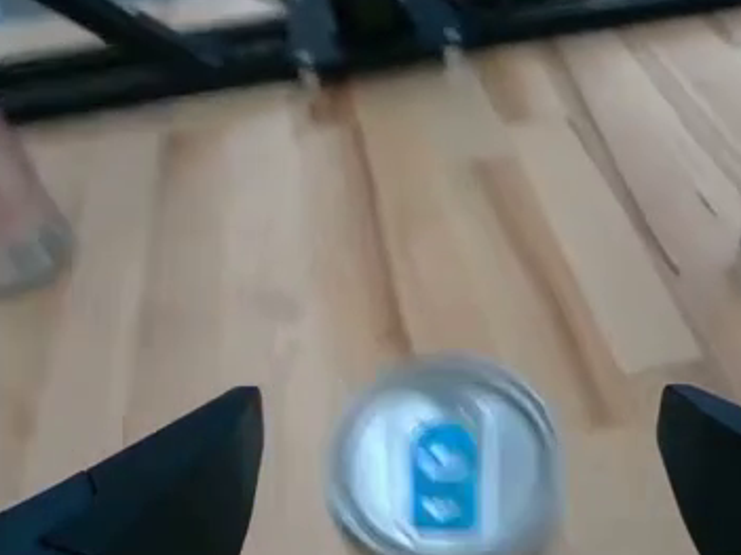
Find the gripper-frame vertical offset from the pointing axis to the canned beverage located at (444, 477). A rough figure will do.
3 centimeters down.
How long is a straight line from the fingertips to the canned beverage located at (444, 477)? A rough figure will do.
4 centimeters.
